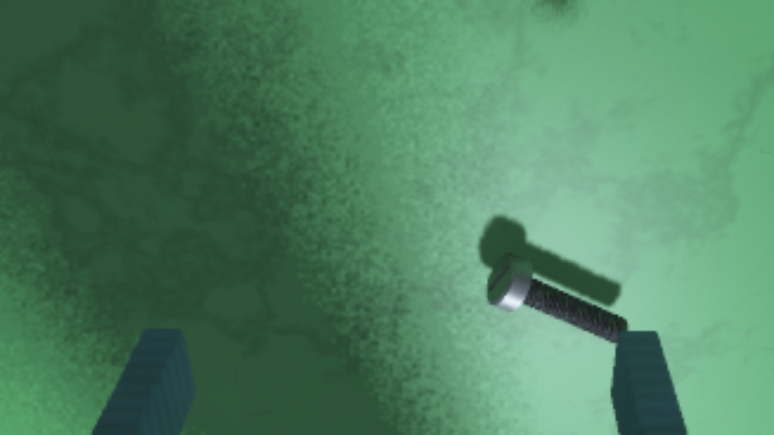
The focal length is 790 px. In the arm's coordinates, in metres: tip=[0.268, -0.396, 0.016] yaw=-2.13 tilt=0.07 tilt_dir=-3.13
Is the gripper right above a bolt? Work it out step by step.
Bolt: at (550, 299)
Where the gripper would land: (409, 190)
Offset right in the image ≈ 0.029 m
Offset up in the image ≈ -0.023 m
Image right, in the arm's axes = (cos(yaw), sin(yaw)) = (cos(-2.13), sin(-2.13)) = (-0.531, -0.848)
Image up, in the arm's axes = (-sin(yaw), cos(yaw)) = (0.848, -0.531)
Move = offset right × image right + offset up × image up = 0.029 × (-0.531, -0.848) + (-0.023) × (0.848, -0.531) = (-0.035, -0.012) m
Target = tip + move = (0.268, -0.396) + (-0.035, -0.012) = (0.233, -0.408) m
Distance to move = √((-0.035)² + (-0.012)²) = 0.037 m
Lined up (within 0.02 m)? 0.037 ≥ 0.02, so no
